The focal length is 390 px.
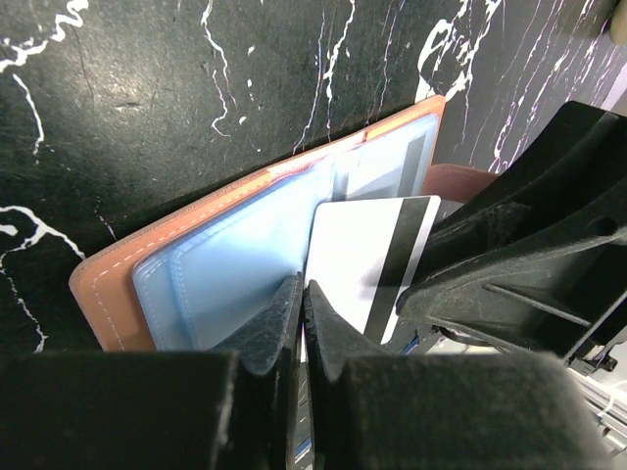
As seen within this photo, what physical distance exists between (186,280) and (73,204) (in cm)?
3.3

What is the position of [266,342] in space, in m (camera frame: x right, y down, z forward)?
(-0.009, 0.023, 0.085)

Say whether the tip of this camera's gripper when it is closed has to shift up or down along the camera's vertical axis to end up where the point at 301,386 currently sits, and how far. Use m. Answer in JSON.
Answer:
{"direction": "down", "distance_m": 0.067}

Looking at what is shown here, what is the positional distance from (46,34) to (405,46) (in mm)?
110

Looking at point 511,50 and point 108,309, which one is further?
point 511,50

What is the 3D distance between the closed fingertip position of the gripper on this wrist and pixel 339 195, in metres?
0.038

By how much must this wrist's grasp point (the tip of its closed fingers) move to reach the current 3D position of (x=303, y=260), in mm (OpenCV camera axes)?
(1, -10, -8)

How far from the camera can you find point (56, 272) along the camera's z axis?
82 millimetres

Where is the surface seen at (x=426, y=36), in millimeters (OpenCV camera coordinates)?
(44, -74, 140)

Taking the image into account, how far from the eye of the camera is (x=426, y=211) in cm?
15.2

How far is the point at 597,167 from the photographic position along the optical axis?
16.5 centimetres

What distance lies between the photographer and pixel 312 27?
100mm

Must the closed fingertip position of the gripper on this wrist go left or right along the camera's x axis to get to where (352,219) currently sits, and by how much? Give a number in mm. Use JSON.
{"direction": "right", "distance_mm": 19}

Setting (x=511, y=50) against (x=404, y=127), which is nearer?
(x=404, y=127)

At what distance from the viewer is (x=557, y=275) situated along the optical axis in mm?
146

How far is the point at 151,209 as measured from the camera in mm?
92

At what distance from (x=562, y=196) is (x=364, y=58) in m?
0.118

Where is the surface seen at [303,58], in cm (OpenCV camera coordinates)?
(-0.1, -4.8, 10.3)

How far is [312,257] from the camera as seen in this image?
14.2 cm

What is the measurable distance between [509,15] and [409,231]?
4.72 inches

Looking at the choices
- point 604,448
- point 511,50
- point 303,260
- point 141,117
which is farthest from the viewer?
point 511,50

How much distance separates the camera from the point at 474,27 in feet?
0.531

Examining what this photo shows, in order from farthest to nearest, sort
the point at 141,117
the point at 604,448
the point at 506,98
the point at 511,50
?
1. the point at 506,98
2. the point at 511,50
3. the point at 141,117
4. the point at 604,448

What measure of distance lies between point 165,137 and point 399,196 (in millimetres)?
110

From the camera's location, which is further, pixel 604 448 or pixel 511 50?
pixel 511 50

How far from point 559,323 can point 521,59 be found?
0.155 metres

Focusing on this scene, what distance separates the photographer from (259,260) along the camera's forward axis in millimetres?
121
